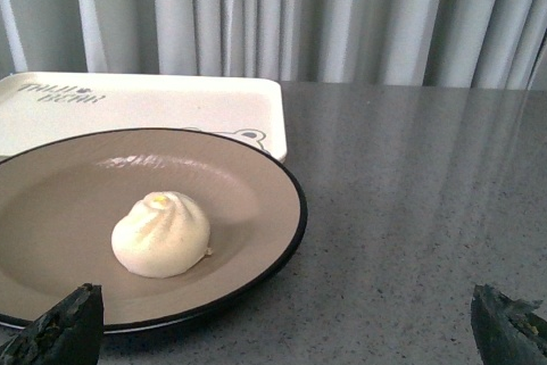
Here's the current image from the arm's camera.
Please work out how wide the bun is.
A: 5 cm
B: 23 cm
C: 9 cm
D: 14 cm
A
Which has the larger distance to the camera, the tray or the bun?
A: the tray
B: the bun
A
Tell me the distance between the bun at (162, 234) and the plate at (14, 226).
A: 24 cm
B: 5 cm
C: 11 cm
C
